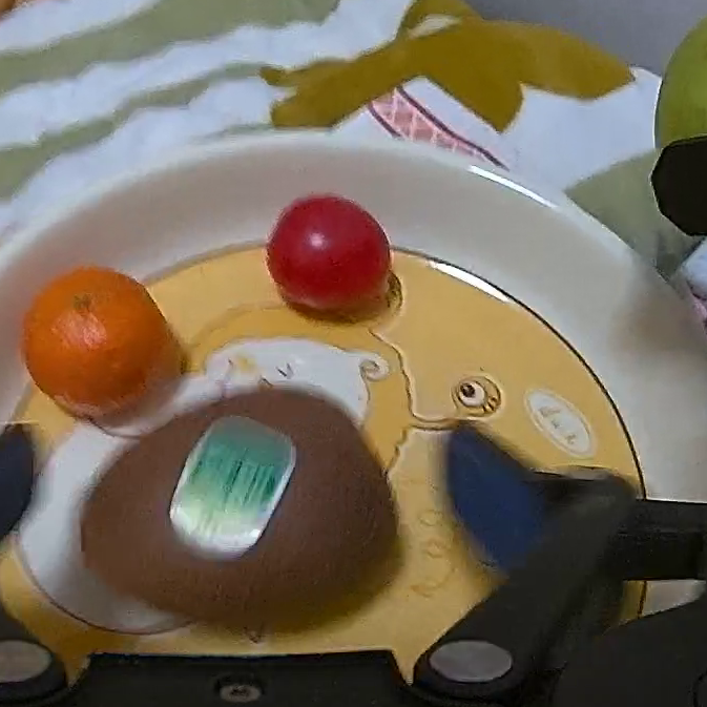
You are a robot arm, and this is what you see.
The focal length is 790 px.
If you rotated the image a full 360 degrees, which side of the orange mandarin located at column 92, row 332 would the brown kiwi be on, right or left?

right

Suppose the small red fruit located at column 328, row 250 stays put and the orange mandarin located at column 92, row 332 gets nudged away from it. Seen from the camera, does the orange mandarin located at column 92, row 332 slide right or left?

left

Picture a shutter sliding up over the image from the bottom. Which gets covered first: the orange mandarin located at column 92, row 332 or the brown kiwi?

the brown kiwi

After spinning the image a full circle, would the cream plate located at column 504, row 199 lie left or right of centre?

right

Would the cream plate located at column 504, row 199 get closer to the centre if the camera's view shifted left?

no

